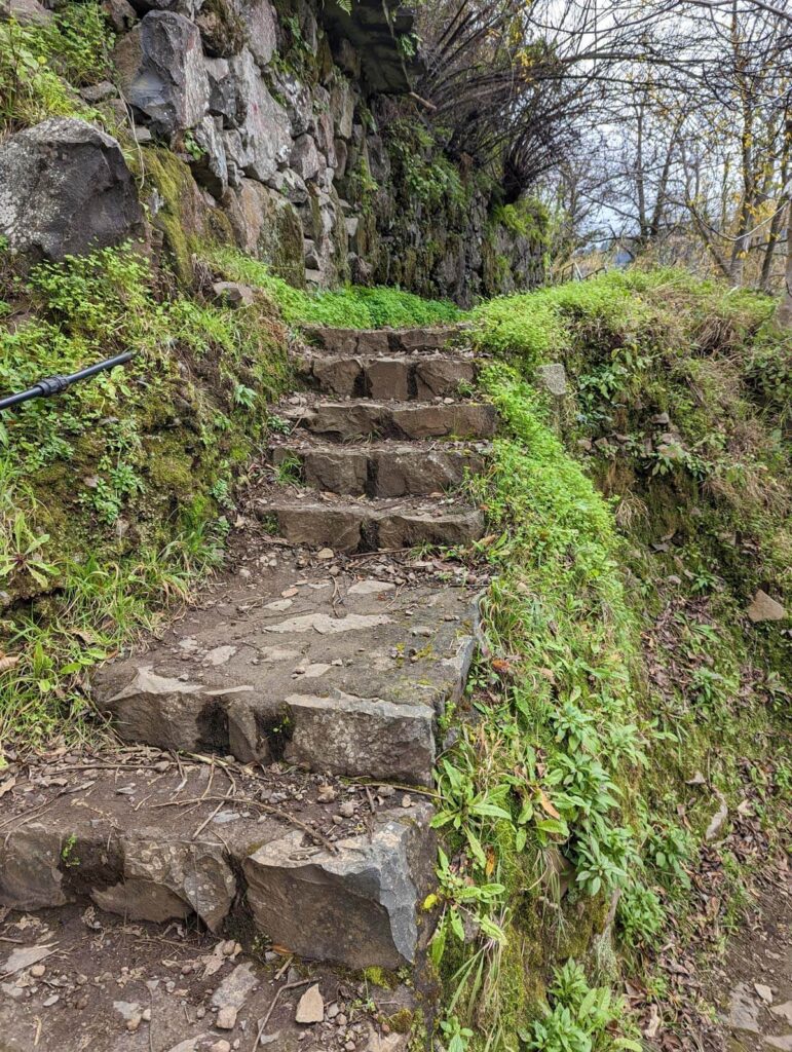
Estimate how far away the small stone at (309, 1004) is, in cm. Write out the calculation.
Edge pixels: (311, 986), (311, 1024)
Real size ~ 9.3 cm
Size in pixels = 1024 - 986 = 38 px
Focal length ~ 580 px
Depth = focal length * real size / size in pixels = 580 * 9.3 / 38 = 141.9 cm
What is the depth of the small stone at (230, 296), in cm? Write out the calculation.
Edge pixels: (212, 290), (254, 294)
Real size ~ 27.3 cm
Size in pixels = sqrt((254 - 212)**2 + (294 - 290)**2) = 42 px
Depth = focal length * real size / size in pixels = 580 * 27.3 / 42 = 377.0 cm
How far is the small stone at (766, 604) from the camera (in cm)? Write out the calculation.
Edge pixels: (754, 594), (785, 618)
Real size ~ 27.3 cm
Size in pixels = sqrt((785 - 754)**2 + (618 - 594)**2) = 39 px
Depth = focal length * real size / size in pixels = 580 * 27.3 / 39 = 406.0 cm
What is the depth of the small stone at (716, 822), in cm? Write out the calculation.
Edge pixels: (726, 801), (706, 842)
Real size ~ 25.3 cm
Size in pixels = sqrt((726 - 706)**2 + (842 - 801)**2) = 46 px
Depth = focal length * real size / size in pixels = 580 * 25.3 / 46 = 319.0 cm
